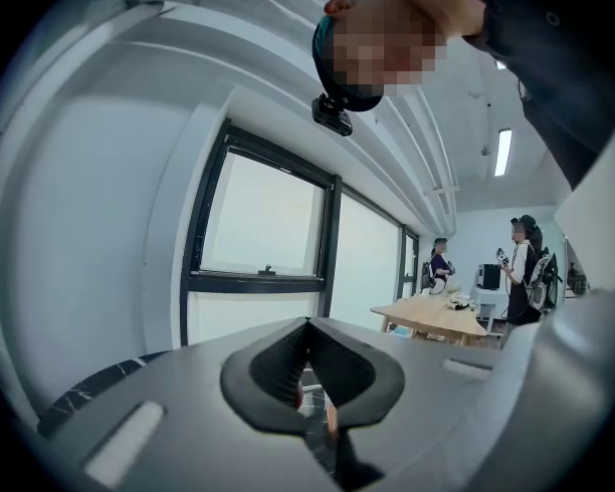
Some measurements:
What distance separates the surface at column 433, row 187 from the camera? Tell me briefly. The surface at column 433, row 187 is at a depth of 53.1in.
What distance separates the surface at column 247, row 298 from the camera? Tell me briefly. The surface at column 247, row 298 is at a depth of 32.6in.
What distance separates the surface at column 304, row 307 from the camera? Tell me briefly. The surface at column 304, row 307 is at a depth of 42.5in.
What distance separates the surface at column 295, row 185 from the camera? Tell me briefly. The surface at column 295, row 185 is at a depth of 40.6in.
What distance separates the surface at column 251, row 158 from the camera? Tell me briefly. The surface at column 251, row 158 is at a depth of 30.4in.
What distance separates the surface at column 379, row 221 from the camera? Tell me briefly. The surface at column 379, row 221 is at a depth of 68.9in.
